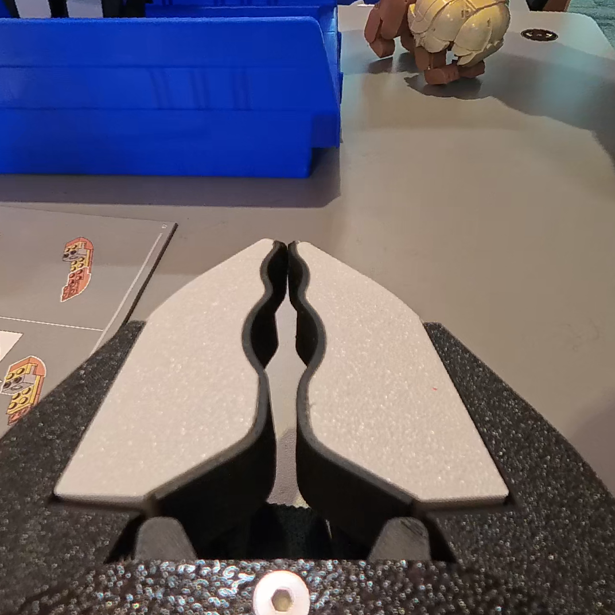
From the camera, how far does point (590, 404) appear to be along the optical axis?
20.1cm

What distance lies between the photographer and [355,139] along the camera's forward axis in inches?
13.51

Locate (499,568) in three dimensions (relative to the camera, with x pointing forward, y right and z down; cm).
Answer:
(5.8, 2.3, 3.1)

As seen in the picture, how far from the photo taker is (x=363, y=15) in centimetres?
52.5

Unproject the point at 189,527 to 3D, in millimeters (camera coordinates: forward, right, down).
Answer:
(68, -17, 32)

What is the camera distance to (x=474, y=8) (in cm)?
34.2

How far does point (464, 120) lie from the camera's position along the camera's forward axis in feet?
1.180

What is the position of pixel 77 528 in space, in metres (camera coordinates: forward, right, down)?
(0.059, -0.030, 0.028)

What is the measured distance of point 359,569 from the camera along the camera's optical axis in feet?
0.175

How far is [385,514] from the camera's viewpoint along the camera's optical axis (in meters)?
0.067

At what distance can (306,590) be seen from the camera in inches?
2.04

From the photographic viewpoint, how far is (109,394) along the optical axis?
0.253ft
